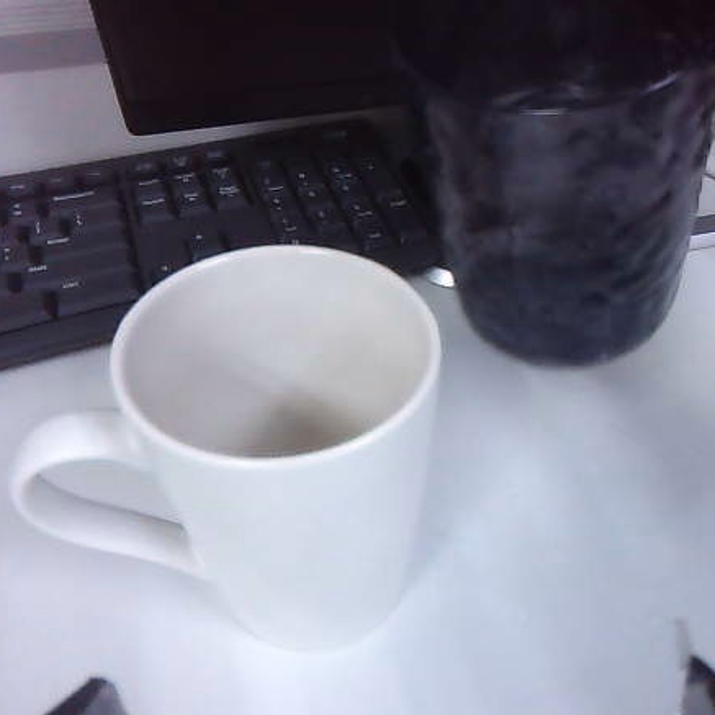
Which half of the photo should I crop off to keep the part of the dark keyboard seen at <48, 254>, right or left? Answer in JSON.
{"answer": "right"}
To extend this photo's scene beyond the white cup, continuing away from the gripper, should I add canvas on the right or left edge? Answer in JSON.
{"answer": "left"}
